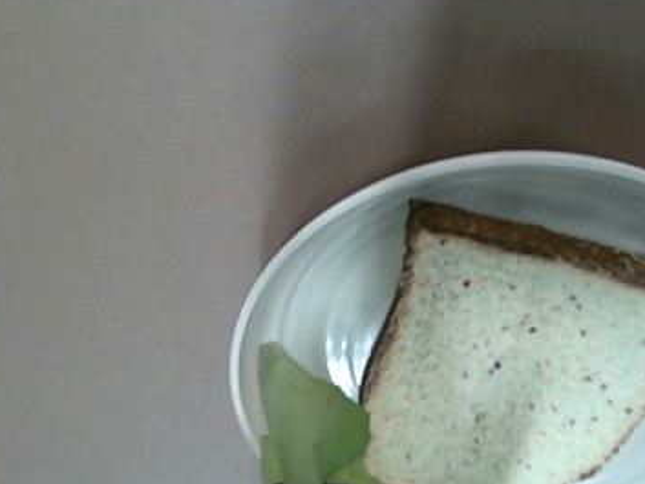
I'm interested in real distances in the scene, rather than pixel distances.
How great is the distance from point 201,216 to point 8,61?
0.255 feet

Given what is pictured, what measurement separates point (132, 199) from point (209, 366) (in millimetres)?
78

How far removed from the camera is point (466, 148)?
224 mm

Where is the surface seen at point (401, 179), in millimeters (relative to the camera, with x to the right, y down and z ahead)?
(23, -18, 205)

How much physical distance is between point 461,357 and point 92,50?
159 millimetres

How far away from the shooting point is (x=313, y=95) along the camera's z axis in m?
0.222

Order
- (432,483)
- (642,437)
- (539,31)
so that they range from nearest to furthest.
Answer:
(539,31) < (642,437) < (432,483)

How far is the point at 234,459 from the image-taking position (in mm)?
320

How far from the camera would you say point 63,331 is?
0.291 meters

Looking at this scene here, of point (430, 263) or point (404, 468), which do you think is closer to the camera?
point (430, 263)

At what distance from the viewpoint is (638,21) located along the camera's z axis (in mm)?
196

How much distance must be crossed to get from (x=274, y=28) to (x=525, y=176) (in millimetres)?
88

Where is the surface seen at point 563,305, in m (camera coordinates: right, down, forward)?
(0.080, 0.021, 0.231)

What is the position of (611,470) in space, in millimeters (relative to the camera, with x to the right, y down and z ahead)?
(116, 92, 275)

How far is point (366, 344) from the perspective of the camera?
0.858ft

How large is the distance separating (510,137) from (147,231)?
131mm

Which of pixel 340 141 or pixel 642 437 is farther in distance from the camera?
pixel 642 437

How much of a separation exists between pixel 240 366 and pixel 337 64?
0.110m

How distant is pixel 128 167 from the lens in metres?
0.245

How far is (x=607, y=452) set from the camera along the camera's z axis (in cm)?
26.4

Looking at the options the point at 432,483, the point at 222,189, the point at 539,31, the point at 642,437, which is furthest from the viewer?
the point at 432,483

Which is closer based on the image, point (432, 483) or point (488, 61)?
point (488, 61)

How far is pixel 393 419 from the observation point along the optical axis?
0.269m
